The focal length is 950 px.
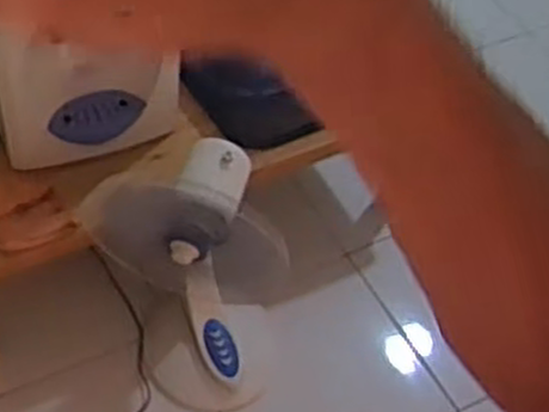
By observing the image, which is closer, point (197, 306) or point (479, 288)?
point (479, 288)

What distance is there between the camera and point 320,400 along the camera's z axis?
5.209 feet

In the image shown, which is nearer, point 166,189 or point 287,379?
point 166,189

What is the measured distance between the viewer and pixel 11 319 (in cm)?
171.7

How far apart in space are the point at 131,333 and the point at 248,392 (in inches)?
10.34

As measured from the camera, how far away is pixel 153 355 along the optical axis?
1749mm

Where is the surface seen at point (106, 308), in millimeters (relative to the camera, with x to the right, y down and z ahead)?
(-316, 194, 1780)

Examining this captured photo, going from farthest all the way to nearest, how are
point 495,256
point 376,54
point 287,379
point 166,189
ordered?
point 287,379, point 166,189, point 495,256, point 376,54

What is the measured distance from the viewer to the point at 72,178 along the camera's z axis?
5.253 ft

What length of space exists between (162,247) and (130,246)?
0.189 ft

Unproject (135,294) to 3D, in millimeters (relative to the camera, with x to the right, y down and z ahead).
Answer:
(-262, 166, 1779)

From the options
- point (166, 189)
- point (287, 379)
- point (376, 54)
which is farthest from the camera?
point (287, 379)

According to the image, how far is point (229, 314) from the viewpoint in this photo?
1704mm

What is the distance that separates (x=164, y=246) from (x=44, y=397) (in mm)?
448

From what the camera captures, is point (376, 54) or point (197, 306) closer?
point (376, 54)

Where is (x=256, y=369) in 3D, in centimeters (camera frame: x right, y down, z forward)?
(-3.2, 28.7, 166.6)

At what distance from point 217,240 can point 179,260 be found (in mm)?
71

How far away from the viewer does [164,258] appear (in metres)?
1.49

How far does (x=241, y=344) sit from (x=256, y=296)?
100mm

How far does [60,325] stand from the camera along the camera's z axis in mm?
1742

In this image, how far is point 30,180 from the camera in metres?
1.62

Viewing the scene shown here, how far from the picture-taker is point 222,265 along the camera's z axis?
65.98 inches

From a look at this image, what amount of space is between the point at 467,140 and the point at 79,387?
1604 millimetres
